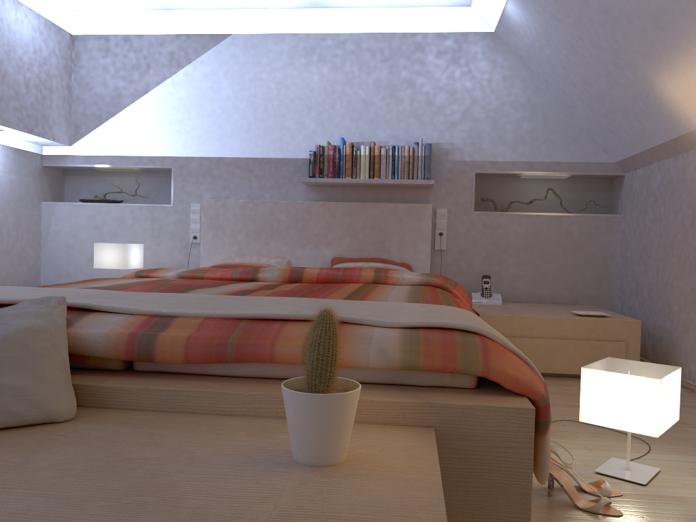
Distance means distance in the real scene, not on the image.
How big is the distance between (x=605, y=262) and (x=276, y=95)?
261cm

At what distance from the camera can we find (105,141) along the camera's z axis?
177 inches

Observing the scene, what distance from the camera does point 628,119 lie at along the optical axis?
11.5 feet

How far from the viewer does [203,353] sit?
4.65 feet

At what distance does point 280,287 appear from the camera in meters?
2.76

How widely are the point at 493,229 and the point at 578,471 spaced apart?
8.27ft

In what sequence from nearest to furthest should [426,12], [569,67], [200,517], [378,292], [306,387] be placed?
1. [200,517]
2. [306,387]
3. [378,292]
4. [569,67]
5. [426,12]

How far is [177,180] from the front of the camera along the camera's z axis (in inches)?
176

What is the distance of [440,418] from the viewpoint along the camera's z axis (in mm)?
1283

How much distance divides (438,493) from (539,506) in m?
0.84

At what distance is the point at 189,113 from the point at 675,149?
320 centimetres

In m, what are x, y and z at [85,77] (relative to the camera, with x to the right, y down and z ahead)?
(-1.97, -1.38, 4.51)

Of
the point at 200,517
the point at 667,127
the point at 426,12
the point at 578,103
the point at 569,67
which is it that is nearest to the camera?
the point at 200,517

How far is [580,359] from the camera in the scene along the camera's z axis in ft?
10.7

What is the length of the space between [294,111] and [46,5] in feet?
6.06

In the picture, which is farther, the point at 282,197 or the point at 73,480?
the point at 282,197

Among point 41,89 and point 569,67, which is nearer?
point 569,67

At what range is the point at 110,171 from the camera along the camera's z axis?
4.82 metres

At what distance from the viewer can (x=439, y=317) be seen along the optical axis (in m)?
1.57

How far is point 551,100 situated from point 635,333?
177 cm

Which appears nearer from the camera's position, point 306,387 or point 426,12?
point 306,387

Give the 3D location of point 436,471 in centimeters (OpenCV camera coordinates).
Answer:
(15, 36, 103)

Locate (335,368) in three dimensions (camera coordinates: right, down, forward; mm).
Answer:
(-22, 186, 1049)
